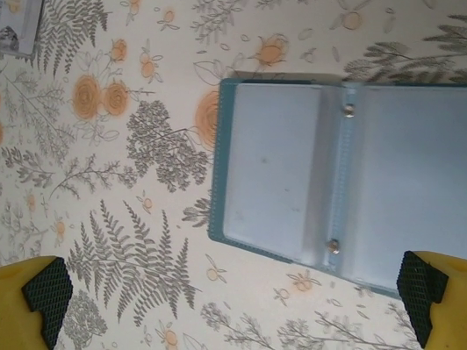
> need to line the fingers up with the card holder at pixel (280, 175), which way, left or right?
Right.
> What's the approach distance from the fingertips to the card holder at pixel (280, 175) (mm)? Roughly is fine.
Approximately 95 mm.
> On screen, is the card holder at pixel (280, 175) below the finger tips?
No.
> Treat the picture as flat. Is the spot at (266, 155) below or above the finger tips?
Above.
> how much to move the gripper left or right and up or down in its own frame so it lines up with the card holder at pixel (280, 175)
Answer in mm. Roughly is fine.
Right 28 mm, down 28 mm.
